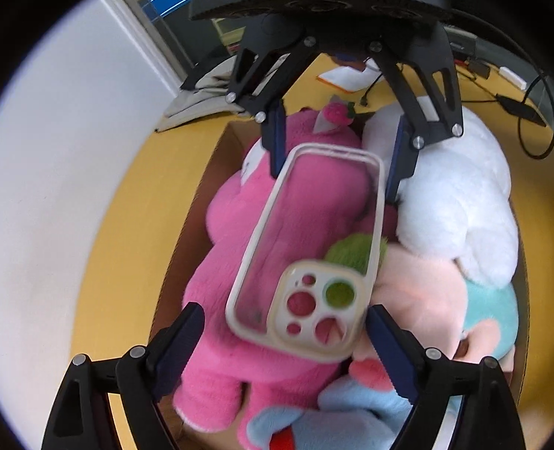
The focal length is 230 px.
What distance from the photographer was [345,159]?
0.559ft

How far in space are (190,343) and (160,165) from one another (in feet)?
1.785

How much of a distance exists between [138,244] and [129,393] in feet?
1.452

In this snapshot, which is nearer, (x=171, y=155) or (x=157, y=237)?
(x=157, y=237)

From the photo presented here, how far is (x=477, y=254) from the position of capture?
120 millimetres

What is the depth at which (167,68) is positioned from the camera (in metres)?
0.630

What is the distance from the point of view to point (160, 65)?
602mm

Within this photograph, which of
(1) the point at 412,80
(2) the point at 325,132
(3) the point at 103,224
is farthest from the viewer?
(3) the point at 103,224

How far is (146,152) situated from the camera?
595mm

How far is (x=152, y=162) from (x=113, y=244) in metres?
0.244

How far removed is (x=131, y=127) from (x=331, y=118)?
655mm

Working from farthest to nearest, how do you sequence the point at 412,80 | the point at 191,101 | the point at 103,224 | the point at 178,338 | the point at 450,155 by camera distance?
1. the point at 191,101
2. the point at 103,224
3. the point at 412,80
4. the point at 450,155
5. the point at 178,338

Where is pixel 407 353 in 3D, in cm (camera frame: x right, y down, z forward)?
(5.0, 4.8, 6.7)

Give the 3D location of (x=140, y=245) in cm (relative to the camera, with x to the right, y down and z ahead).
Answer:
(-28.2, 3.8, 40.7)

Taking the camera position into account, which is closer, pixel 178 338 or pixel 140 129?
pixel 178 338

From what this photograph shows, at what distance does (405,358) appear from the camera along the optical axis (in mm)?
66

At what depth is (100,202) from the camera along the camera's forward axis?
1.582 feet

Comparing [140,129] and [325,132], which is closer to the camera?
[325,132]

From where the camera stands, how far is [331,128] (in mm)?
192

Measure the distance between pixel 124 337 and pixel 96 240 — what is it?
30.4 cm

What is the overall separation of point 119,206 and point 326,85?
608 millimetres

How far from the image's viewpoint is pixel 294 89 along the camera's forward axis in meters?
0.483

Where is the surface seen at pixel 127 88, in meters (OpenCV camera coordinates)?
(-0.469, -0.440, 0.503)
